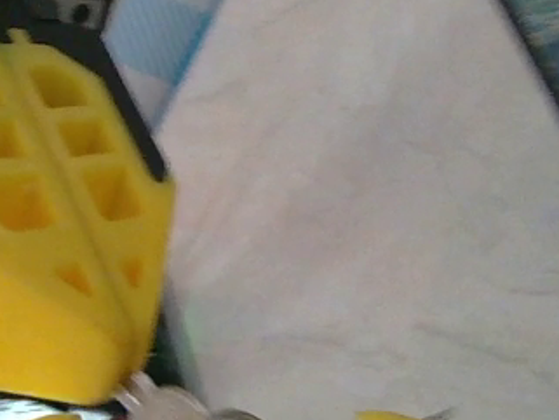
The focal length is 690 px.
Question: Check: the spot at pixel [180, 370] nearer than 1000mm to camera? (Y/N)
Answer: Y

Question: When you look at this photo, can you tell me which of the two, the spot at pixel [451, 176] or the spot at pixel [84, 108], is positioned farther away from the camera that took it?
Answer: spot at pixel [451, 176]

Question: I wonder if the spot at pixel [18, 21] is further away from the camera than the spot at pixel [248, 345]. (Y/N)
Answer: N

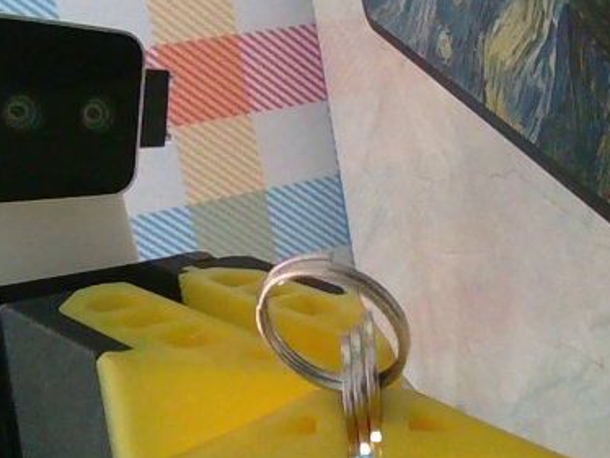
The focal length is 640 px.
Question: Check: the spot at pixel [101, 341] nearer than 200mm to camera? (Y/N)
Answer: Y

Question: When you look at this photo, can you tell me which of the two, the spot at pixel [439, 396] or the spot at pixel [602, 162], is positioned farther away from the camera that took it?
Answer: spot at pixel [439, 396]

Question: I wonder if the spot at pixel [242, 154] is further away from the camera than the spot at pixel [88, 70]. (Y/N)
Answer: Y

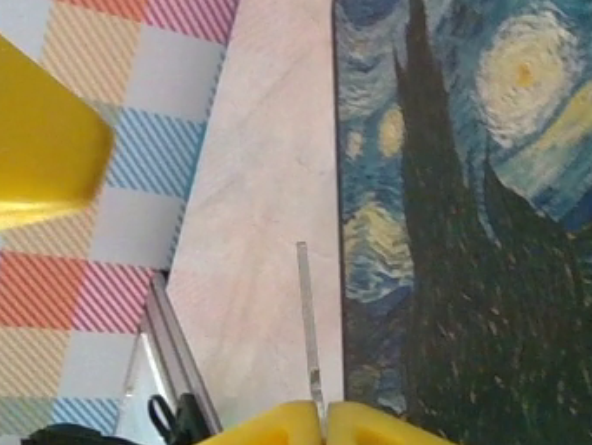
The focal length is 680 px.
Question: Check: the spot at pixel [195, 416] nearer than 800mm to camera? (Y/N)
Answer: Y

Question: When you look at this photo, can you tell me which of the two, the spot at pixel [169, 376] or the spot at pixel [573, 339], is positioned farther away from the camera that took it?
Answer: spot at pixel [169, 376]

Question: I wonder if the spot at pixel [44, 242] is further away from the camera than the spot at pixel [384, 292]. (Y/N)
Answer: Y

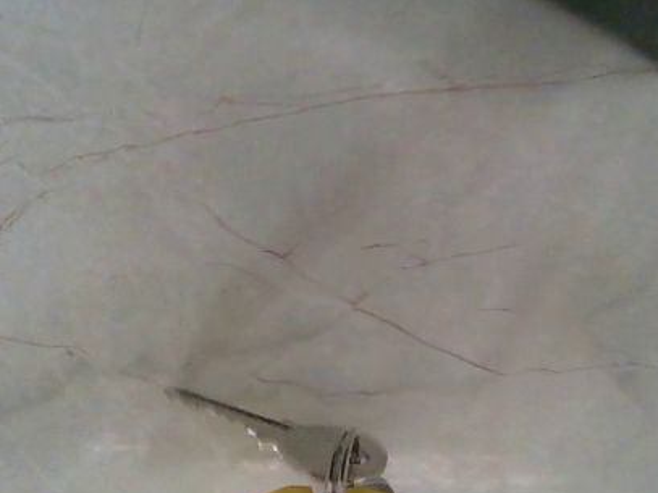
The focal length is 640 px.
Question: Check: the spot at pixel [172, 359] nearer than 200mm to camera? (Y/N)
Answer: Y

